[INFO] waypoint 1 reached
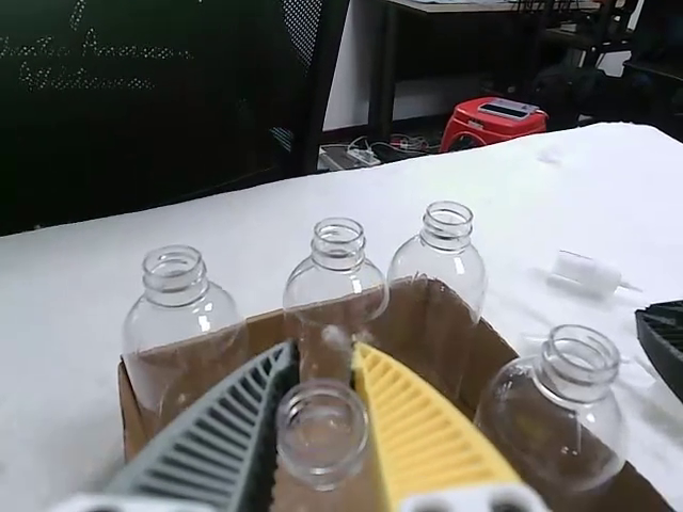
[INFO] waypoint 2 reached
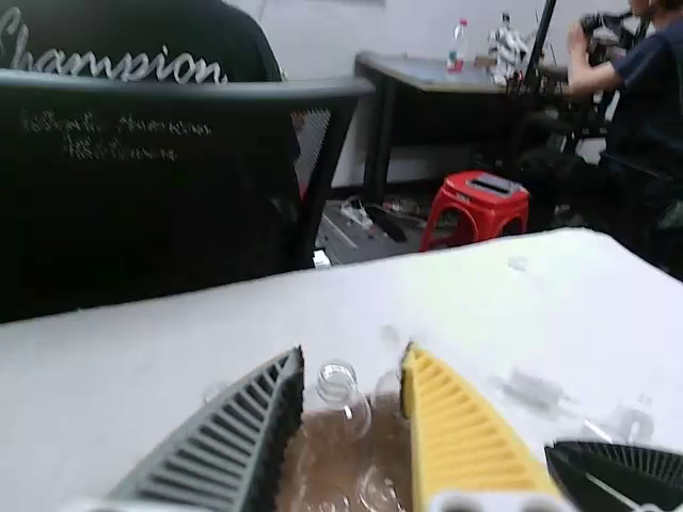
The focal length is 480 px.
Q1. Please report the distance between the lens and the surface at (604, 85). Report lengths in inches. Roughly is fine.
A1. 60

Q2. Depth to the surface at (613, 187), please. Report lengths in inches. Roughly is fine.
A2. 62

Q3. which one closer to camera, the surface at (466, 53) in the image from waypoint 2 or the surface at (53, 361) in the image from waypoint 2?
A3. surface at (53, 361) in the image from waypoint 2

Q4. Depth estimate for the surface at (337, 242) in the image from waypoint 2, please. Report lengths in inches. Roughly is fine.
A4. 78

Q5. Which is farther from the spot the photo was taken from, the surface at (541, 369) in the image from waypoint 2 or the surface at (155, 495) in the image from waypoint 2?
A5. surface at (541, 369) in the image from waypoint 2

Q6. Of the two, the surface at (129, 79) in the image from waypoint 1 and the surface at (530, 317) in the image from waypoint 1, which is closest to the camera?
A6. surface at (530, 317) in the image from waypoint 1

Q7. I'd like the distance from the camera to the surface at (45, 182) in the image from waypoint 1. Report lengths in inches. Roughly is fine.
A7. 19

